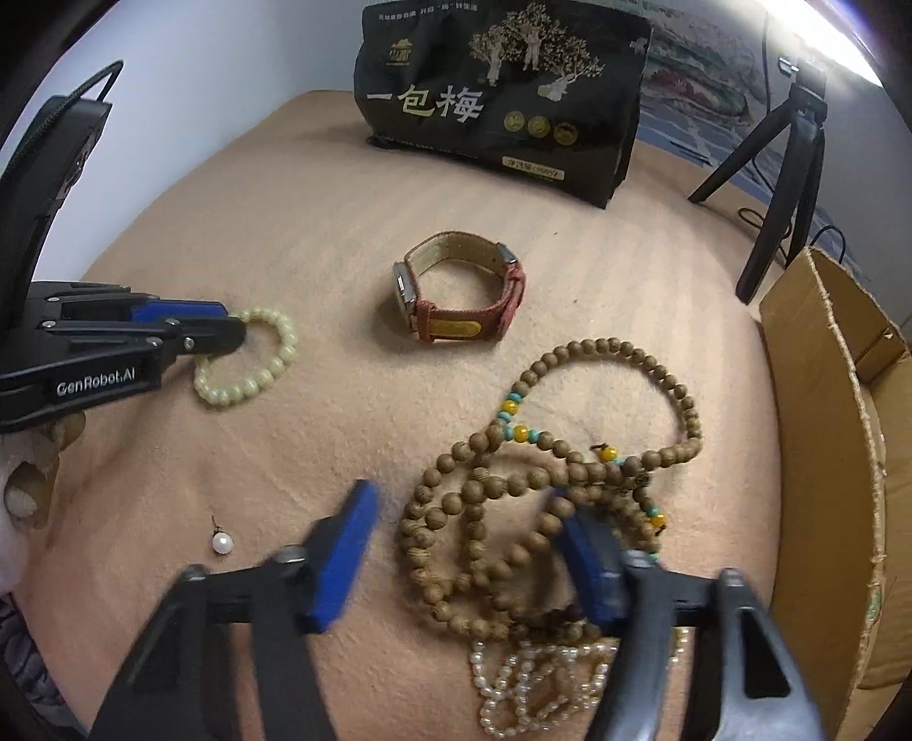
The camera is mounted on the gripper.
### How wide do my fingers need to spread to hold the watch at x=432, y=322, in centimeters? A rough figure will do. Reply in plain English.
For the watch at x=432, y=322, the width is 5 cm.

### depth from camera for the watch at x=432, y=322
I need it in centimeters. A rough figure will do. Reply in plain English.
The depth at the watch at x=432, y=322 is 14 cm.

